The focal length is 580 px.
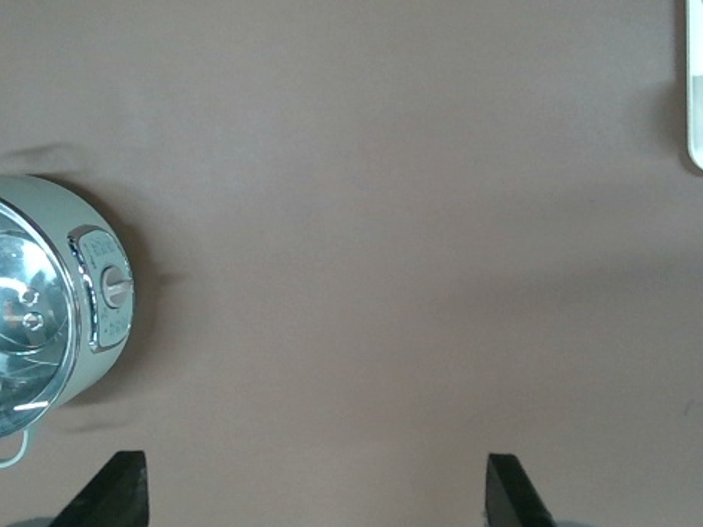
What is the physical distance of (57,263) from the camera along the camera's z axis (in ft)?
1.628

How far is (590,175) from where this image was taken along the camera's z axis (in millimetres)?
599

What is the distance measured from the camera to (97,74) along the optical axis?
23.85 inches

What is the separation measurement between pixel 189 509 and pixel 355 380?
0.257 meters

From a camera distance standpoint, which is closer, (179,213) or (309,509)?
(179,213)

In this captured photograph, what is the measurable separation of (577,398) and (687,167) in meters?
0.272

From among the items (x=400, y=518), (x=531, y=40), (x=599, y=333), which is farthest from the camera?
(x=400, y=518)

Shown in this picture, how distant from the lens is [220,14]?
59.1 cm

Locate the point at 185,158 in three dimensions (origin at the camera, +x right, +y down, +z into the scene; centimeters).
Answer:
(-17.8, -11.3, 61.5)

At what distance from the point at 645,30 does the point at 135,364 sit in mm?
649

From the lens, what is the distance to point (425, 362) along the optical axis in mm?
638

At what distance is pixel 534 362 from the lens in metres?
0.632

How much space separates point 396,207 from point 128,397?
0.374 meters

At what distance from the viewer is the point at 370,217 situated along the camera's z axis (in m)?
0.616

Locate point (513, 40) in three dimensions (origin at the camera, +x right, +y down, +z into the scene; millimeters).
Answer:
(164, -226, 583)

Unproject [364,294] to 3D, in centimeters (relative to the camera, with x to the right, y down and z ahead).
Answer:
(1.5, 3.4, 62.9)

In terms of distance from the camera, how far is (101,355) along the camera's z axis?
55.8 cm

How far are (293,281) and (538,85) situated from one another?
32.8 cm

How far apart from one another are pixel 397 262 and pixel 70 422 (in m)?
0.424

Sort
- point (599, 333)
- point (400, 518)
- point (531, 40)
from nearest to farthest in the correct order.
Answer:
point (531, 40), point (599, 333), point (400, 518)

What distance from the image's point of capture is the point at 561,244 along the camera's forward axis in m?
0.611

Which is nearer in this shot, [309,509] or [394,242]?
[394,242]

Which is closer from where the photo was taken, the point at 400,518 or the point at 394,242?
the point at 394,242
